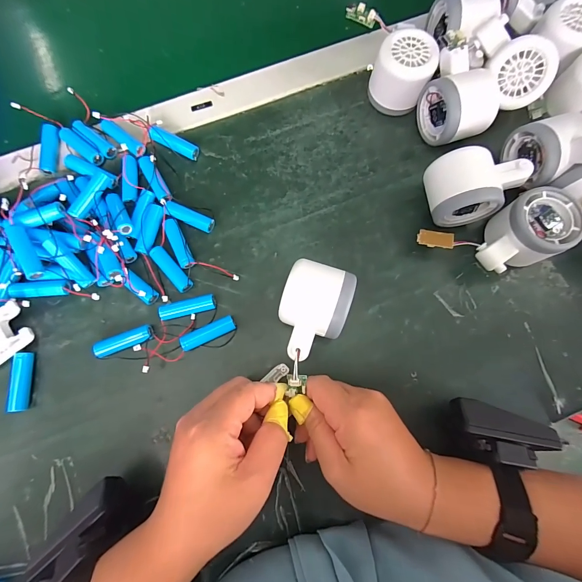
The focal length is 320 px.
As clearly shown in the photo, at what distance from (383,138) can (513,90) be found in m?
0.123

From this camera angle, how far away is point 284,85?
353 millimetres

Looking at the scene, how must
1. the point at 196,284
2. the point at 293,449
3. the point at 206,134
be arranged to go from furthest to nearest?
1. the point at 206,134
2. the point at 196,284
3. the point at 293,449

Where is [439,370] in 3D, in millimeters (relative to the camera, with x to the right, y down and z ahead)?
(138, 74, 294)

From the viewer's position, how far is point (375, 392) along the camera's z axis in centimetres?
23.9

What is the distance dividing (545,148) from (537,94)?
0.192 ft

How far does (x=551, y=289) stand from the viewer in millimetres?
308

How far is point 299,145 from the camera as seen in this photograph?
34.1 cm

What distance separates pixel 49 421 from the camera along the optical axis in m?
0.282

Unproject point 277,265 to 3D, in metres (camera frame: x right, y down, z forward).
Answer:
(-0.014, -0.025, 0.314)

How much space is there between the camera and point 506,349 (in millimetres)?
298

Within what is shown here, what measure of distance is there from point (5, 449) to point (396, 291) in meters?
0.380

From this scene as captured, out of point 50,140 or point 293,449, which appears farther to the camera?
point 50,140

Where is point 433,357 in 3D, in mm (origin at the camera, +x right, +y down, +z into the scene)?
(133, 62, 296)

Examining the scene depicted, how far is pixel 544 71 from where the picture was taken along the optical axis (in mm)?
288

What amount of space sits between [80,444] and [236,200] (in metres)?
0.268

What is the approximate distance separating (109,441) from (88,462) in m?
0.024

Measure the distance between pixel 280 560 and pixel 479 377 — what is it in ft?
0.740

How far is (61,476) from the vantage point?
0.897ft

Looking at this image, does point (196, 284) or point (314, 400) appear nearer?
point (314, 400)

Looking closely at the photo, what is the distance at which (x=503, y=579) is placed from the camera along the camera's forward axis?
0.199 metres

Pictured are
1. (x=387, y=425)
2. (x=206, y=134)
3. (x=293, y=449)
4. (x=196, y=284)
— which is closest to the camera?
(x=387, y=425)
